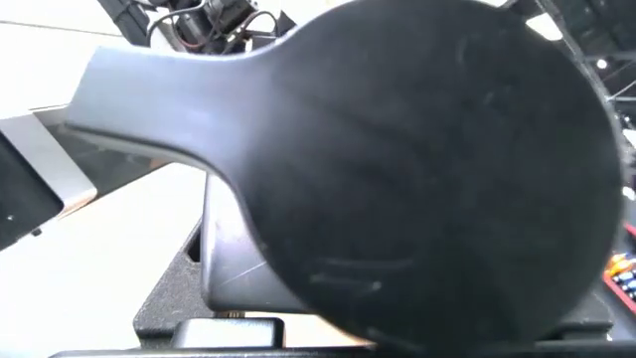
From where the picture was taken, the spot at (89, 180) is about 46 centimeters away.
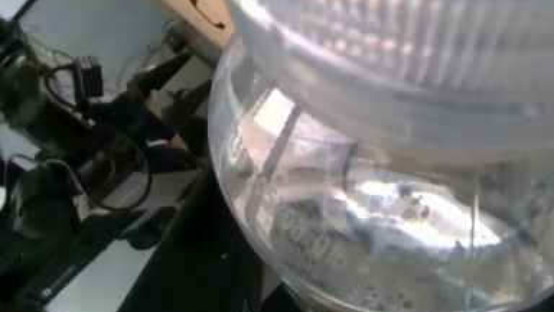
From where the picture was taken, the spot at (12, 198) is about 66 centimeters away.
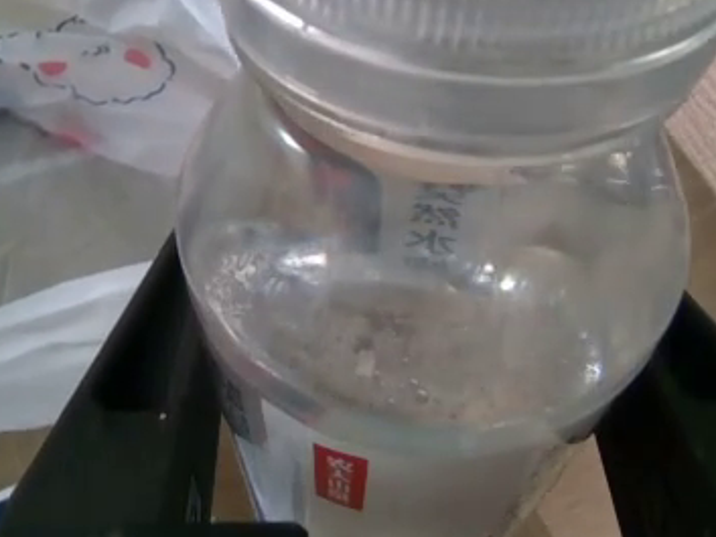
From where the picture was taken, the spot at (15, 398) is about 23 centimeters away.
